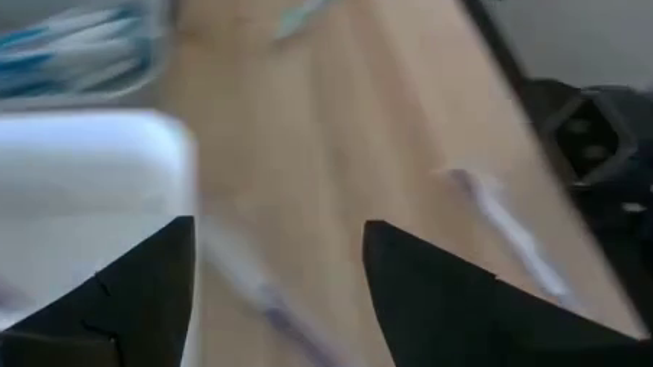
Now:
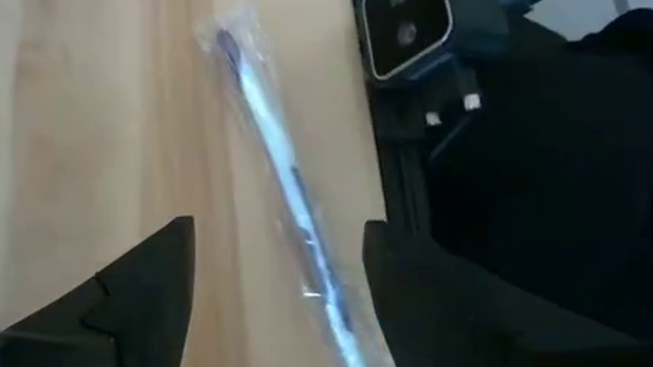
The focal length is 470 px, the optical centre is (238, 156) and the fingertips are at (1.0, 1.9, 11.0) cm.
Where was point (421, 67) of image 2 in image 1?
[614, 172]
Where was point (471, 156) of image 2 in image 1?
out of view
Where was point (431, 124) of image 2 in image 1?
[633, 211]
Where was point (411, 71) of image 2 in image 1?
[606, 176]
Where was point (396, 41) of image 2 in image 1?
[584, 157]
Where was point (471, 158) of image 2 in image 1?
out of view
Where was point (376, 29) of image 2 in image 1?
[566, 152]
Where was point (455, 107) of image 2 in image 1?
[649, 196]
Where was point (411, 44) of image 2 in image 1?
[600, 158]
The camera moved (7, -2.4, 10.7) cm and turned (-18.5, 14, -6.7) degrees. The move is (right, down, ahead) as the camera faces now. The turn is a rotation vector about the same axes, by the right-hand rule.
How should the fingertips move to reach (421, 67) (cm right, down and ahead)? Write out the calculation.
Match in image 1: (614, 172)
Lens distortion: too large to triangulate
Depth ≈ 17.2 cm
Right of the camera = (x − centre x) × depth ÷ focal length = (421 − 238) × 17.2 ÷ 470 = 6.7 cm
Down from the camera = (y − centre y) × depth ÷ focal length = (67 − 156) × 17.2 ÷ 470 = -3.3 cm
From the fingertips = (right, down, depth) − fingertips = (6.7, -3.3, 17.2) − (1.0, 1.9, 11.0) = (5.7, -5.2, 6.2) cm
If I closed now, would that point be between the fingertips? no
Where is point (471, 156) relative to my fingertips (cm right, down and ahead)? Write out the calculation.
Match in image 1: out of view, so can't triangulate
Depth ≈ 19.6 cm
Right of the camera = (x − centre x) × depth ÷ focal length = (471 − 238) × 19.6 ÷ 470 = 9.7 cm
Down from the camera = (y − centre y) × depth ÷ focal length = (156 − 156) × 19.6 ÷ 470 = 0.0 cm
From the fingertips = (right, down, depth) − fingertips = (9.7, 0.0, 19.6) − (1.0, 1.9, 11.0) = (8.7, -1.9, 8.6) cm
If I closed now, would that point be between the fingertips? no
